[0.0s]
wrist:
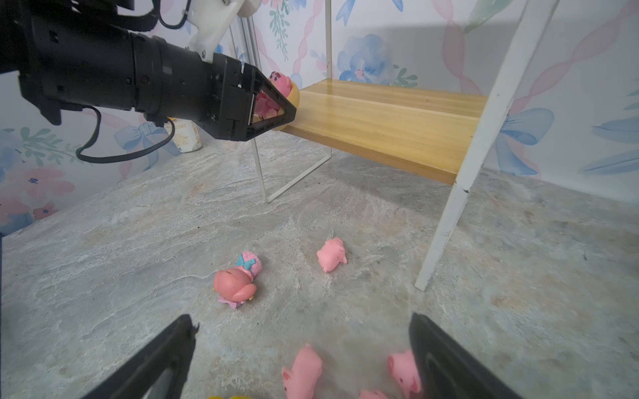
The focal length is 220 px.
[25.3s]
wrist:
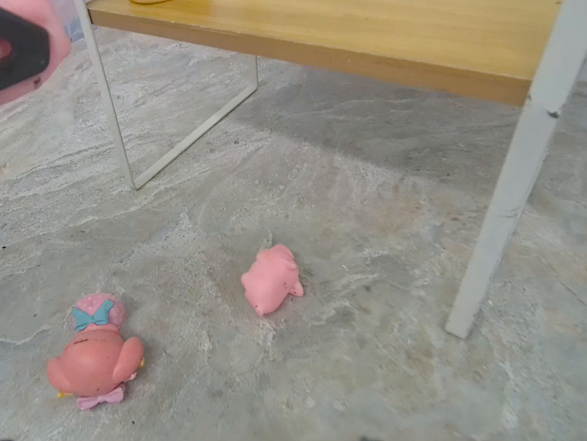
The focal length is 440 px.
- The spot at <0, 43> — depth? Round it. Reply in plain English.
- The spot at <0, 43> sits 15 cm from the camera.
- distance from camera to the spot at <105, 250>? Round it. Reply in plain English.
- The distance from the camera to the spot at <105, 250> is 35 cm.
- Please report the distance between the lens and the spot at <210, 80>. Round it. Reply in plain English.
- In this image, the depth of the spot at <210, 80> is roughly 55 cm.
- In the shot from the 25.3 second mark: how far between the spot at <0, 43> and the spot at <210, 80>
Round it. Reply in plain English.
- Between the spot at <0, 43> and the spot at <210, 80>, the distance is 41 cm.
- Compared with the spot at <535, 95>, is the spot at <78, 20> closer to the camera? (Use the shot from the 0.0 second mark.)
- yes
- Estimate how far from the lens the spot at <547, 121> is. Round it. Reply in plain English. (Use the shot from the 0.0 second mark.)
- Looking through the camera, the spot at <547, 121> is about 39 cm away.
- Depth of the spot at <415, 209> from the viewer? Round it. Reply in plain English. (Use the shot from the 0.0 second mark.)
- Along the camera's viewing axis, the spot at <415, 209> is 38 cm out.
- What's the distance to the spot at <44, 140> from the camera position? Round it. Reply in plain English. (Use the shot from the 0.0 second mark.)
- The depth of the spot at <44, 140> is 47 cm.
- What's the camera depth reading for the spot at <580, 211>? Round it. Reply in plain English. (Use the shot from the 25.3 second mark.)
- The camera's distance to the spot at <580, 211> comes out to 38 cm.
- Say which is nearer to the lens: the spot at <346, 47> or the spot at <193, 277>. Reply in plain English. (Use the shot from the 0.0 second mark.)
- Looking at the spot at <346, 47> and the spot at <193, 277>, the camera sits closer to the spot at <193, 277>.
